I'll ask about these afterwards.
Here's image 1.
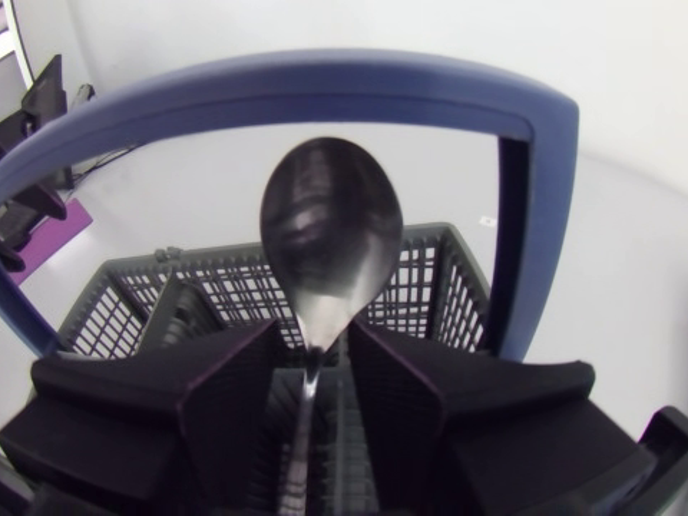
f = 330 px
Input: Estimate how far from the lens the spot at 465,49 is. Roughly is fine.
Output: Approx. 44 centimetres
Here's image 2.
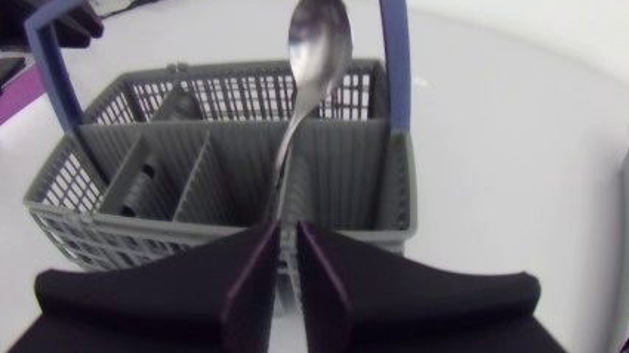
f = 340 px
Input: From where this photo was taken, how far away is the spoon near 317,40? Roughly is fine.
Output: Approx. 17 centimetres
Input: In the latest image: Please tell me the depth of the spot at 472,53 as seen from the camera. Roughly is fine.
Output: Approx. 47 centimetres
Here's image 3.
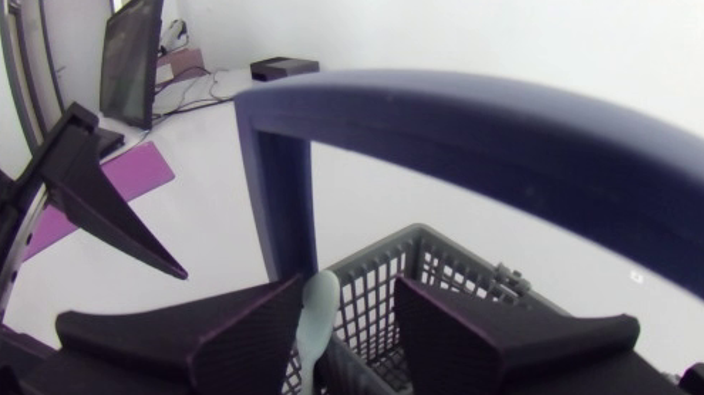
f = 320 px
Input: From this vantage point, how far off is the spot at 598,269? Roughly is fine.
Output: Approx. 26 centimetres
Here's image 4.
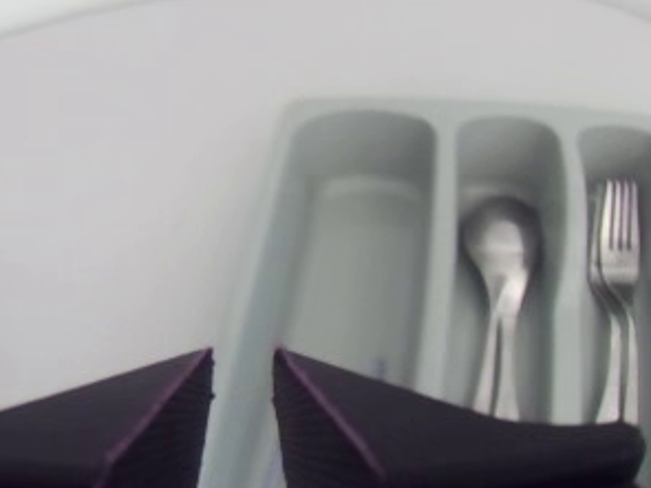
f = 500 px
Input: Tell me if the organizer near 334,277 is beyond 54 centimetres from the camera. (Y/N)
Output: N
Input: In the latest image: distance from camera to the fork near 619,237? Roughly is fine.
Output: Approx. 24 centimetres
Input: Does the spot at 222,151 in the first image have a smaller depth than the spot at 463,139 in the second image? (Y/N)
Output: N
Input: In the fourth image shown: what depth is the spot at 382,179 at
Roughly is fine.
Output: Approx. 29 centimetres
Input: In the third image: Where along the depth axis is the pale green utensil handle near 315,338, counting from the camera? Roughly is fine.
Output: Approx. 13 centimetres
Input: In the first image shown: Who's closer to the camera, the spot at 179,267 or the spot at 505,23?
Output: The spot at 179,267
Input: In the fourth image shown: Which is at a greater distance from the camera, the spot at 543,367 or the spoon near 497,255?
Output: The spoon near 497,255
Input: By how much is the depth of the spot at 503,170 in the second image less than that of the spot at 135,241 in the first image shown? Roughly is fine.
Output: 10 centimetres
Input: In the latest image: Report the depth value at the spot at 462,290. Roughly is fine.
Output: Approx. 25 centimetres
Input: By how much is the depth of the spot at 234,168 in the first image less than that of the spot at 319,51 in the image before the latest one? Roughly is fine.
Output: 42 centimetres
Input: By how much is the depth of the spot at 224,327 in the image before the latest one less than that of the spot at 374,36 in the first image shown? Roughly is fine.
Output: 46 centimetres
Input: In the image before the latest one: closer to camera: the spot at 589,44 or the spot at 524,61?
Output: The spot at 589,44
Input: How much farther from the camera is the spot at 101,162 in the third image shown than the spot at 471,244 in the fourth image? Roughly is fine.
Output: 29 centimetres
